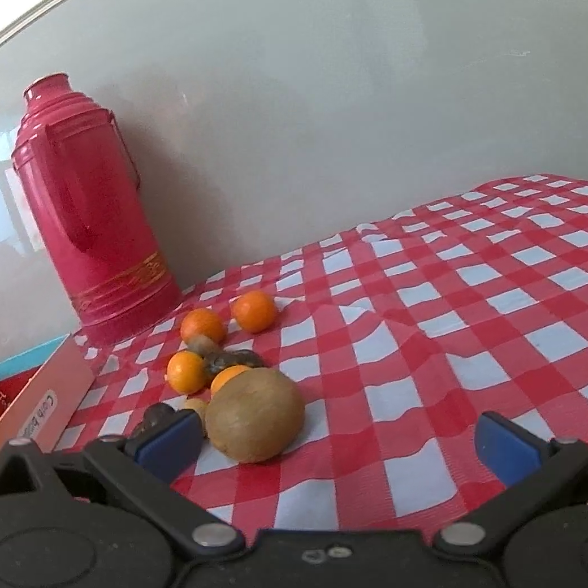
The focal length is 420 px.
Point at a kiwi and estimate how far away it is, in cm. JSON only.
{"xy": [256, 416], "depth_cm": 20.7}
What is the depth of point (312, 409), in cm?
24.9
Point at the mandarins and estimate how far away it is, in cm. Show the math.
Position in the image: (203, 325)
Edges: (180, 324), (226, 327)
Span in the image = √((226 - 180)² + (327 - 324)²) = 46 px
Real span ≈ 4.3 cm
Depth = focal length × real span / span in the image = 420 × 4.3 / 46 = 39.3 cm
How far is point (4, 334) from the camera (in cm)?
60.6
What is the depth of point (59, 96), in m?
0.381
